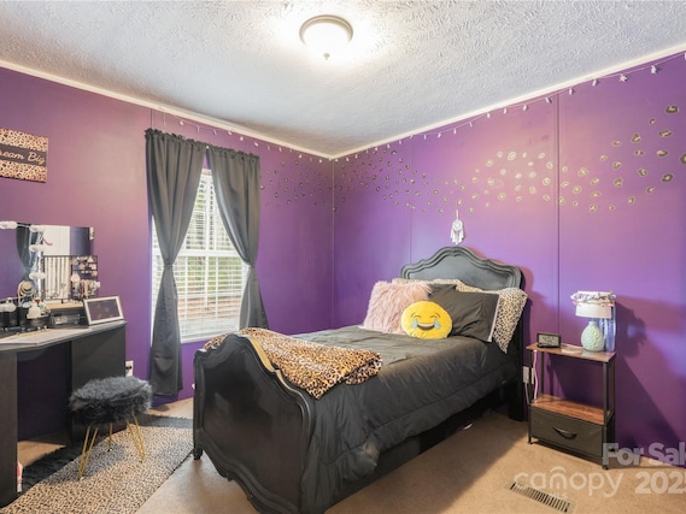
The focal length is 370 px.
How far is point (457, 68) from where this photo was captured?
256 centimetres

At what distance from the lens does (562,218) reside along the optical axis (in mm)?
2803

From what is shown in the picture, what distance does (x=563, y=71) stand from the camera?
262 cm

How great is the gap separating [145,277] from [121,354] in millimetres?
656

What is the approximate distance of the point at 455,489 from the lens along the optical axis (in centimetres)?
204

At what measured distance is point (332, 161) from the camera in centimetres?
460

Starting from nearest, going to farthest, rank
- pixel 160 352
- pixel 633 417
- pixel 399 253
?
pixel 633 417, pixel 160 352, pixel 399 253

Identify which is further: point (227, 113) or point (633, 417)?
point (227, 113)

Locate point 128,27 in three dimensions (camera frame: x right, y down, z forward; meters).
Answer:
(-1.22, -1.31, 2.12)

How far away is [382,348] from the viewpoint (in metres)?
2.41

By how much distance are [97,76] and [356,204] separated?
2626mm

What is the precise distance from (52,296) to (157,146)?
139cm

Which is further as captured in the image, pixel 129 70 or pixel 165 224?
pixel 165 224

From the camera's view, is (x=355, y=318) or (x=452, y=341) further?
(x=355, y=318)

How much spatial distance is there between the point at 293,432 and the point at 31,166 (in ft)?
8.52

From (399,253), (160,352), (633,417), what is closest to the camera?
(633,417)

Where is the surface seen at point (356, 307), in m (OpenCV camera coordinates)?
(0.15, 0.58, 4.31)

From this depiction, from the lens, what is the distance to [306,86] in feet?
9.25

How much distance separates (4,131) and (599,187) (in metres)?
4.08

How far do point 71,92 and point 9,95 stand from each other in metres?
0.37

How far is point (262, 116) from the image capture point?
11.2 ft

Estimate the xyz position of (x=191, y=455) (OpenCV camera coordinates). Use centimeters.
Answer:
(-97, 127, 237)

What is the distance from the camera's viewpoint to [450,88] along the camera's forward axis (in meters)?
2.87
